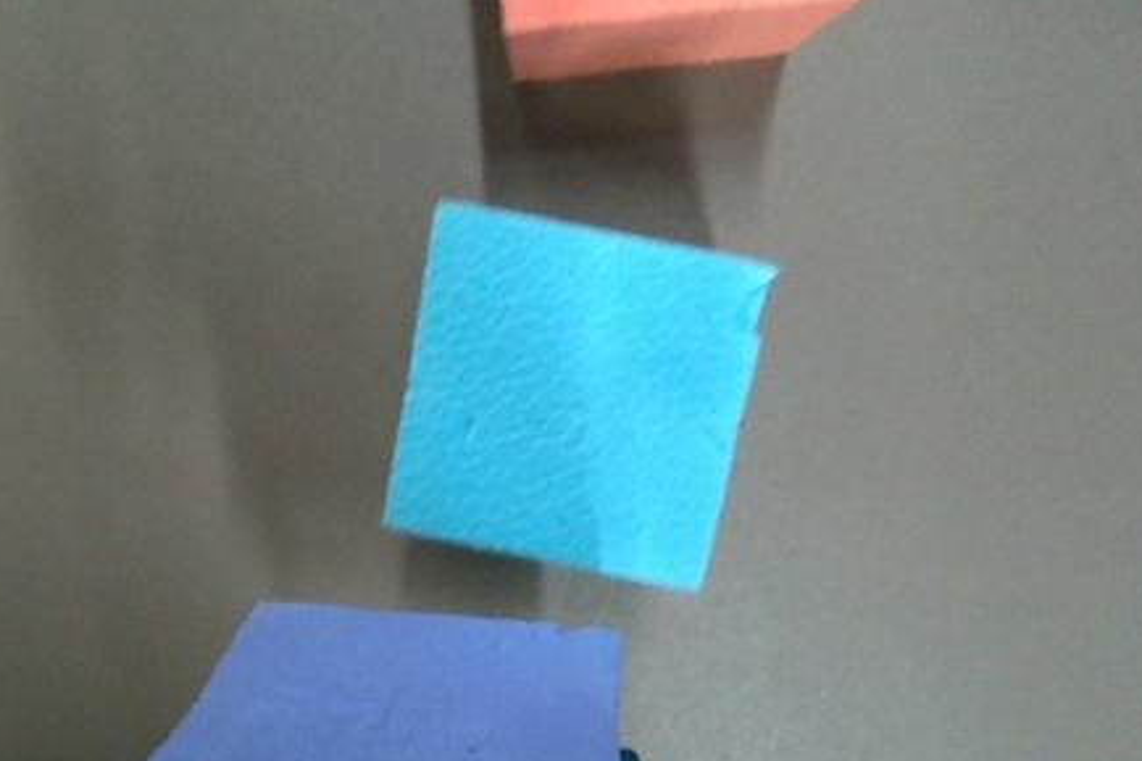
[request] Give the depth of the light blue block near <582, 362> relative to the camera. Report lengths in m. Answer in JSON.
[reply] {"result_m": 0.176}
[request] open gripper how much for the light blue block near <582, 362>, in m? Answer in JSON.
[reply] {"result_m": 0.057}
